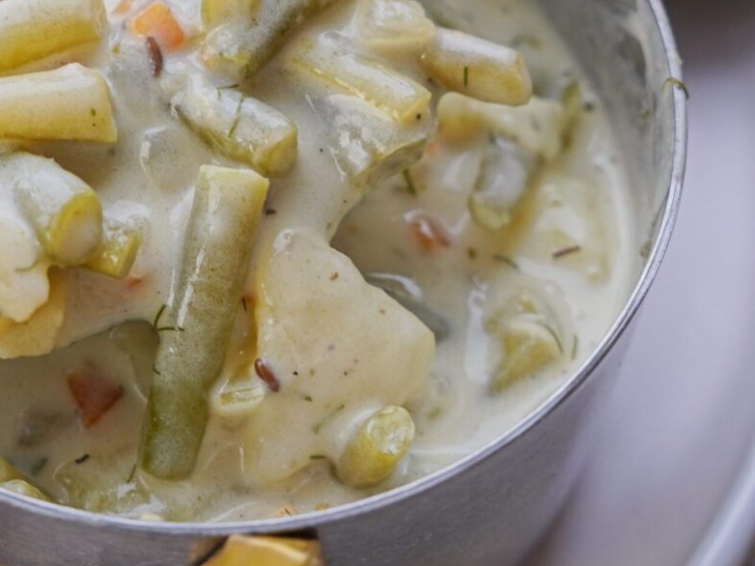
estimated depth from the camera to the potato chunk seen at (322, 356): 29.7 centimetres
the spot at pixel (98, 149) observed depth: 30.4 centimetres
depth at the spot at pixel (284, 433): 29.7 centimetres
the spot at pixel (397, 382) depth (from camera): 30.1 centimetres
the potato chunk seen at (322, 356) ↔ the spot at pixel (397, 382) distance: 1.1 centimetres
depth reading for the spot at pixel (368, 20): 31.3 centimetres
